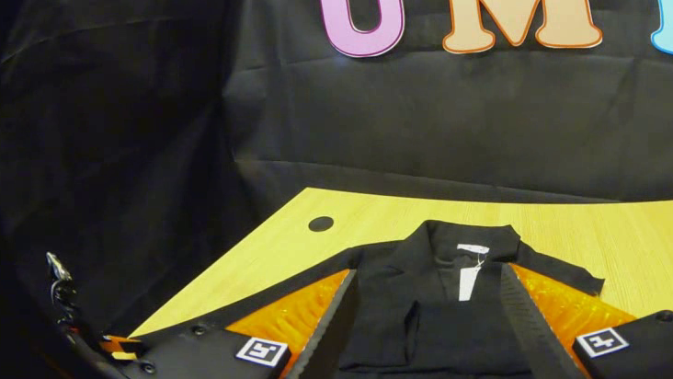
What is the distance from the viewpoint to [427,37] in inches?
24.14

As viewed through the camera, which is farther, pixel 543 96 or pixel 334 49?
pixel 334 49

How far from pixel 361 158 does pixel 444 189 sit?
0.877 ft

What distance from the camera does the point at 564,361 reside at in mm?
57

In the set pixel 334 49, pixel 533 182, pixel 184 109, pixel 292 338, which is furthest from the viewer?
pixel 184 109

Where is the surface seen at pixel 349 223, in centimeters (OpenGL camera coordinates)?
(2.6, -7.7, -62.3)

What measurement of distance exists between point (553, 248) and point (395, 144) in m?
0.524

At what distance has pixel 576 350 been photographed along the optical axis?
0.189 feet

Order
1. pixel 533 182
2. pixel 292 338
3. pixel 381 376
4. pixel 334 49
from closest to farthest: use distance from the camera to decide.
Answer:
pixel 292 338, pixel 381 376, pixel 533 182, pixel 334 49

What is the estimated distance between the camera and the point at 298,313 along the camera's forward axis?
11.4 centimetres

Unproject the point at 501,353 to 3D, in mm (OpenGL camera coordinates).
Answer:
(165, -216, -255)

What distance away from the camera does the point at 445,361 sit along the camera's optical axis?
27.2 cm

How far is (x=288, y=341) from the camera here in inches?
3.69

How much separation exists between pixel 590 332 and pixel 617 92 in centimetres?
65.5

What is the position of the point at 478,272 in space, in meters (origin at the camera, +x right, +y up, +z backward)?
(0.198, -0.142, -0.392)

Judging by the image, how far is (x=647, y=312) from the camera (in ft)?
0.644

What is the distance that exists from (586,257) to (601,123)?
1.171ft

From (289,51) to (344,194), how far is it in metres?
0.561

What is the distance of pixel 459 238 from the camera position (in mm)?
474

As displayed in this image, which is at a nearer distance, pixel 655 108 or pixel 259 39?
pixel 655 108

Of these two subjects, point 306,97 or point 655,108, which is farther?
point 306,97

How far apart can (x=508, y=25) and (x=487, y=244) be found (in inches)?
20.51

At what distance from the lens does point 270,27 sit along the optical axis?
2.925 feet
